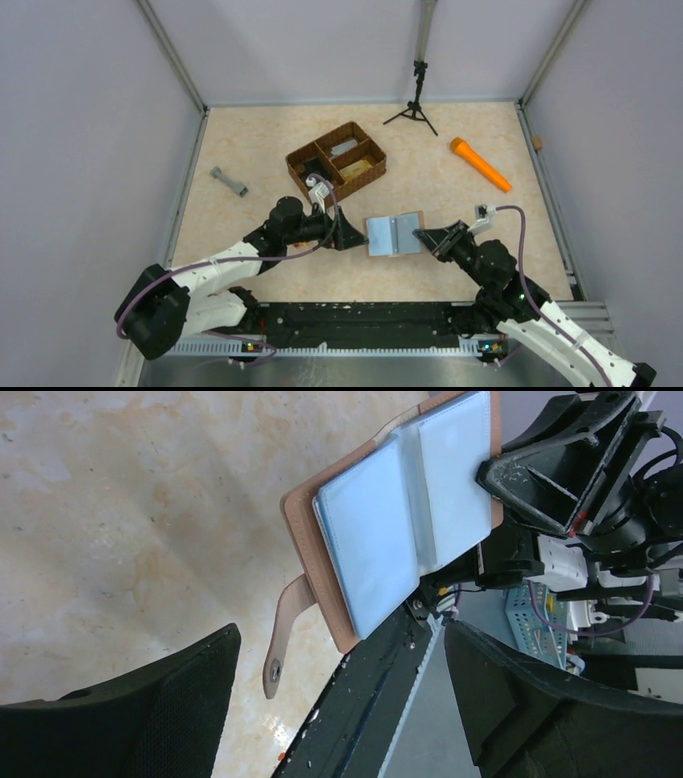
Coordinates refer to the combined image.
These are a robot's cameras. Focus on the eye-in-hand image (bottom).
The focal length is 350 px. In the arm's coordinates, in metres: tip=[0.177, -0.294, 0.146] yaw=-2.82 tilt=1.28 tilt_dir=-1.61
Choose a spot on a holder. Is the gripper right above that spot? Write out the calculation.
Holder: pixel (404, 521)
Where the gripper would land: (198, 644)
Offset right in the picture ≈ 0.040 m
Offset up in the picture ≈ 0.062 m
Picture right, in the arm's axes = (cos(yaw), sin(yaw)) = (cos(-2.82), sin(-2.82)) = (-0.949, -0.316)
Picture up, in the arm's axes = (-sin(yaw), cos(yaw)) = (0.316, -0.949)
Move = offset right × picture right + offset up × picture up = 0.040 × (-0.949, -0.316) + 0.062 × (0.316, -0.949) = (-0.018, -0.071) m
Goal = tip + move = (0.177, -0.294) + (-0.018, -0.071) = (0.159, -0.365) m
Length of the move = √((-0.018)² + (-0.071)²) = 0.073 m
Lined up (within 0.02 m)? 0.073 ≥ 0.02, so no
